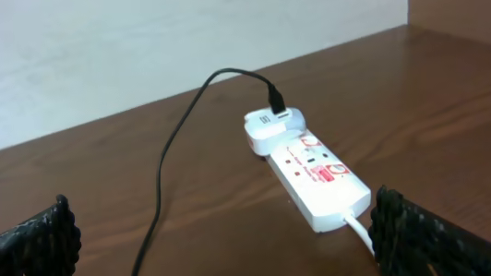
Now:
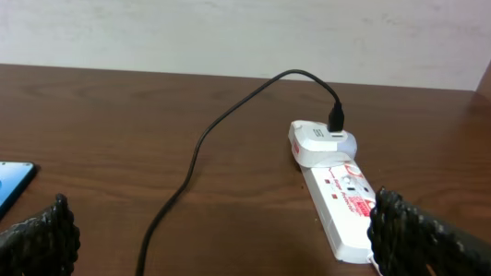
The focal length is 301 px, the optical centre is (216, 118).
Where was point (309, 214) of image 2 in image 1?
[282, 198]
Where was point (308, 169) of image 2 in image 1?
[269, 156]
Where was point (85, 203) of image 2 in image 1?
hidden
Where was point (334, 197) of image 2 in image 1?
[297, 174]
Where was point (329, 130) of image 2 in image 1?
[274, 113]
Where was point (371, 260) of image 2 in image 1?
[346, 221]
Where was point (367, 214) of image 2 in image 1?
[330, 179]
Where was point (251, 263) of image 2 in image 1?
[238, 268]
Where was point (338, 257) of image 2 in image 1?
[316, 230]
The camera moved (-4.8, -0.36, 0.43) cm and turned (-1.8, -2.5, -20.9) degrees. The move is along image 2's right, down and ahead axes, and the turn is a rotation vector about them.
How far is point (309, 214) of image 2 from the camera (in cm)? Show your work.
Match in image 1: (282, 198)
Lens distortion: small
Corrected for the turn = (282, 198) rotated by (1.8, 2.5, 20.9) degrees = (264, 209)
Shift in x = 264 - 309 = -45 px
Pixels from centre = 264 - 216 = 48 px
Depth = (focal length * move right - pixels from centre * move ahead) / shift = (301 * (-4.8) - 48 * 0.43) / (-45) = (-1444.8 - 20.64) / (-45) = -1465.44 / (-45) = 32.6 cm
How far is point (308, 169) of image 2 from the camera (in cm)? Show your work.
Match in image 1: (269, 156)
Lens distortion: small
Corrected for the turn = (269, 156) rotated by (1.8, 2.5, 20.9) degrees = (267, 166)
Shift in x = 267 - 308 = -41 px
Pixels from centre = 267 - 216 = 51 px
Depth = (focal length * move right - pixels from centre * move ahead) / shift = (301 * (-4.8) - 51 * 0.43) / (-41) = (-1444.8 - 21.93) / (-41) = -1466.73 / (-41) = 35.8 cm
